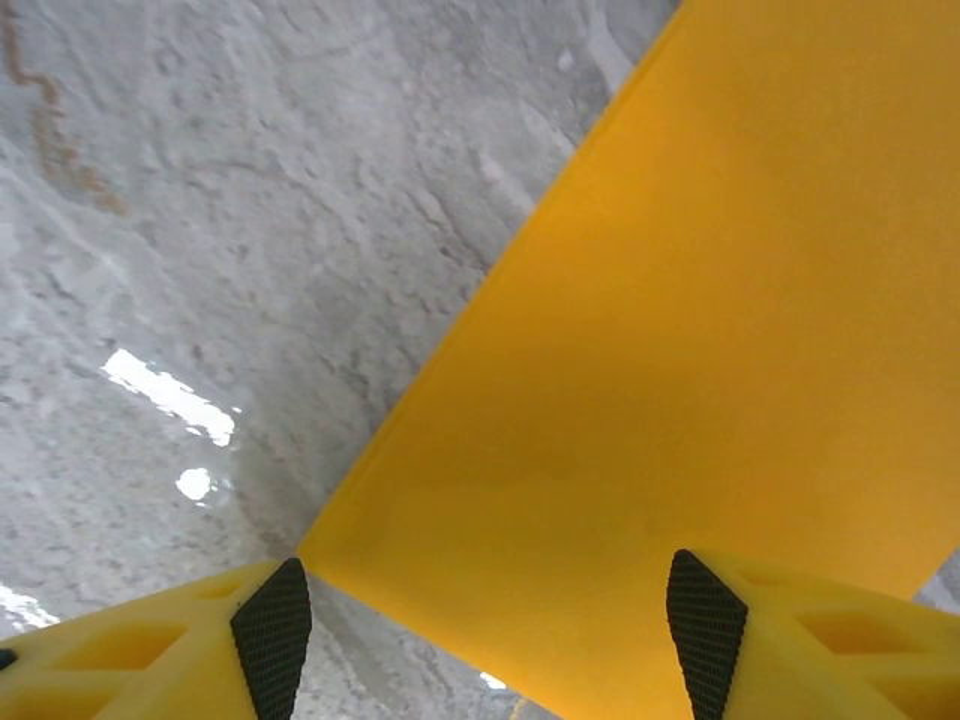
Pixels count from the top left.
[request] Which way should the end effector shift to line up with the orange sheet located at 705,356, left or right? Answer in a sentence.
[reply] In this image, the orange sheet located at 705,356 sits on the gripper's right.
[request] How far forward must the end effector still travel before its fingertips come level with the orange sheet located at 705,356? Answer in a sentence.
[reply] Ignoring sideways offset, the orange sheet located at 705,356 is ahead of the fingertips along the gripper's axis by 2.1 cm.
